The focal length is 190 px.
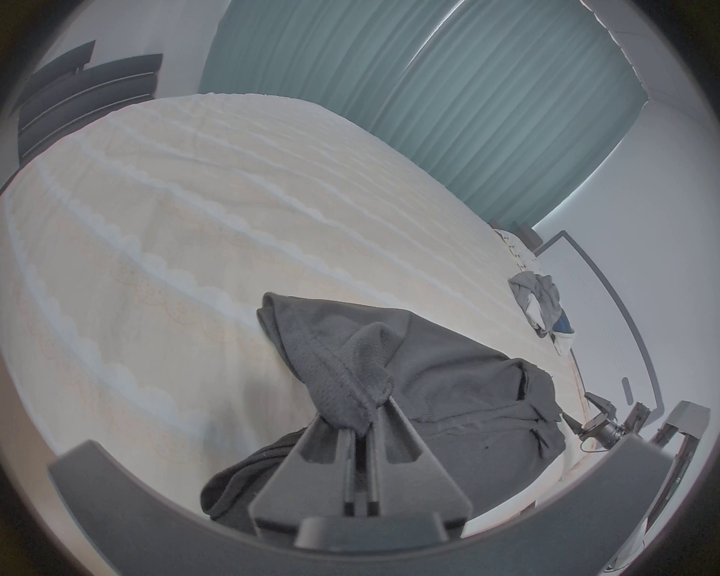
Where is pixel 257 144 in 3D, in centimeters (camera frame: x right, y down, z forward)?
(-17.1, -24.3, 25.9)

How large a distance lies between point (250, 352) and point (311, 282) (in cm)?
8.1

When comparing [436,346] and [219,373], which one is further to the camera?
[436,346]

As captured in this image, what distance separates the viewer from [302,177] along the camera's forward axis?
0.864 feet

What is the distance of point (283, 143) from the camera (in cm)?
30.5

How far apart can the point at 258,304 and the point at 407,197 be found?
0.464 metres

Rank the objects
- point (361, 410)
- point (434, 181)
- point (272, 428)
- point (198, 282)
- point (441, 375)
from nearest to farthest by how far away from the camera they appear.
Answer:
point (361, 410) → point (272, 428) → point (198, 282) → point (441, 375) → point (434, 181)

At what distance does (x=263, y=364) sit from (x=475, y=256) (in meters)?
0.582

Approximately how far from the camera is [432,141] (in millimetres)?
1174

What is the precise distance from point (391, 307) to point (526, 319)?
0.584 meters

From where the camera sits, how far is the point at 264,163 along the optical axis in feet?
0.767

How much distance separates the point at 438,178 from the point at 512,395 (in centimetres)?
159.2

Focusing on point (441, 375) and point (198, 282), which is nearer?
point (198, 282)

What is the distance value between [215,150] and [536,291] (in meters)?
0.914

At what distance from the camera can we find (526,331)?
43.9 centimetres

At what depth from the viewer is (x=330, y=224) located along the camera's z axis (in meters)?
0.233

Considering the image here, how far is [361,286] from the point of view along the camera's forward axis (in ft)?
0.662

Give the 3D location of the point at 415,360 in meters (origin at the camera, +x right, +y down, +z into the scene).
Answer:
(0.054, 0.068, 0.172)

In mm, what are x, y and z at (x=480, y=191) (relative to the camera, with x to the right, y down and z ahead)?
(1014, -804, 1354)

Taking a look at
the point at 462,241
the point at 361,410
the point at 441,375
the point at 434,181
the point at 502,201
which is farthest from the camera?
the point at 502,201

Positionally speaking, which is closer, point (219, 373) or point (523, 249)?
point (219, 373)

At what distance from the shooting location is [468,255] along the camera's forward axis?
465 millimetres

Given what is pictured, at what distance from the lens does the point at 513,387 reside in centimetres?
23.4
